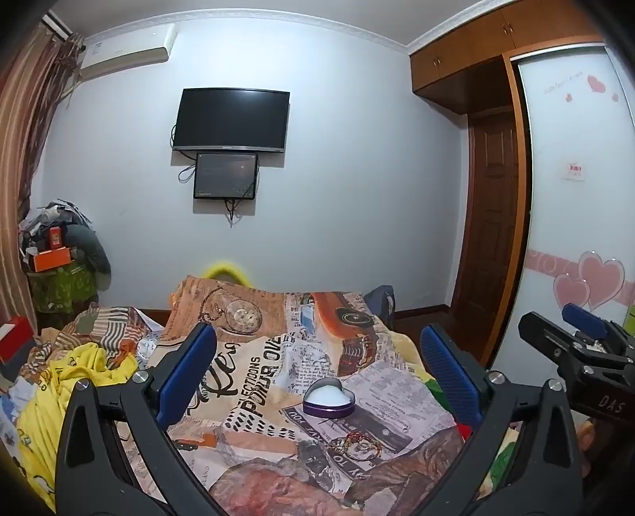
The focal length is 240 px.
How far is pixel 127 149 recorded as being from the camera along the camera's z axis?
1153mm

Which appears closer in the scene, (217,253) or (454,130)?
(217,253)

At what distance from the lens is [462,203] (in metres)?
2.017

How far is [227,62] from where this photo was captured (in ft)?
4.019

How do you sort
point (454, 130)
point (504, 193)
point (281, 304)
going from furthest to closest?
point (454, 130)
point (504, 193)
point (281, 304)

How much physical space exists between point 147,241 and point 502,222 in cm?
266.9

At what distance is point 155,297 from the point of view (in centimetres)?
143.2

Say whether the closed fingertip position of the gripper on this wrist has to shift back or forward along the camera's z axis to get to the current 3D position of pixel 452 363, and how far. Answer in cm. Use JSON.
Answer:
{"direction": "back", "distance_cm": 5.1}

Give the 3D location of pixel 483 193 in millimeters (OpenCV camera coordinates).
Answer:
(1461, -548, 1758)

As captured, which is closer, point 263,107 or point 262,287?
point 263,107

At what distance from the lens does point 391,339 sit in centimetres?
73.7

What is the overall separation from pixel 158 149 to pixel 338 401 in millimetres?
1684

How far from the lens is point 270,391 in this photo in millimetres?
434

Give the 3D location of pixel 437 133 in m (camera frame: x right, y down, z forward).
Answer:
(1.073, -1.102, 1.823)

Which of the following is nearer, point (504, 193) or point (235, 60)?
point (235, 60)

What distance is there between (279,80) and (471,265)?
7.197ft

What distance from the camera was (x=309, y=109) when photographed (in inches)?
58.43

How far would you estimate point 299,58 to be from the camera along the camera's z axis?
1.361 m

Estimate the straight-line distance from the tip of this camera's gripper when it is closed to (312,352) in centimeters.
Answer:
50.4

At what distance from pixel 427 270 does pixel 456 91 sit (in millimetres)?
1623

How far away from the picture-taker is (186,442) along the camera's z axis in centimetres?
25.3

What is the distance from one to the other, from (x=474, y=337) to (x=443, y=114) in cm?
204.9

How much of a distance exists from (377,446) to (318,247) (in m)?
1.466

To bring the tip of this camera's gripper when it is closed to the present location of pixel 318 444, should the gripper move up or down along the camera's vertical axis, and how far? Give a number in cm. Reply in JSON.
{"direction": "down", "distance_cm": 26.7}

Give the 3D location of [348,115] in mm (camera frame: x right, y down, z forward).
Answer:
(221, -1025, 1570)

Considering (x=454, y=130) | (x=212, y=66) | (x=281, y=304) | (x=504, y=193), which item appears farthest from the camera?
(x=454, y=130)

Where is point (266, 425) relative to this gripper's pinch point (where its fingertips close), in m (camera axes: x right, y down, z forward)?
(-0.088, 0.252, 0.202)
